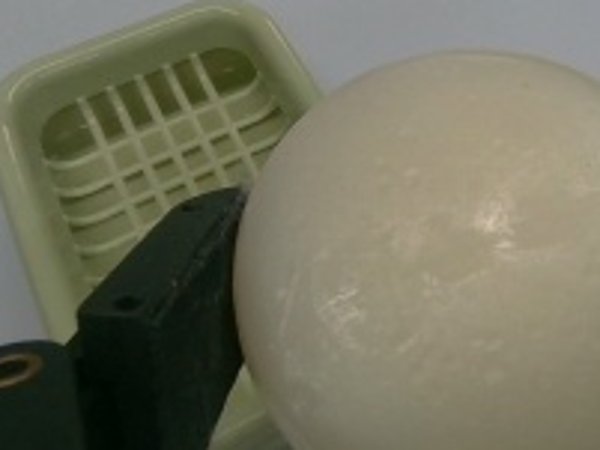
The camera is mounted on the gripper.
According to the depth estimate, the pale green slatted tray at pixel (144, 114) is twenty-one centimetres from the camera.
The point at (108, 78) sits twenty centimetres from the camera.
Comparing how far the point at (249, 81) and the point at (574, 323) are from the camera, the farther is the point at (249, 81).
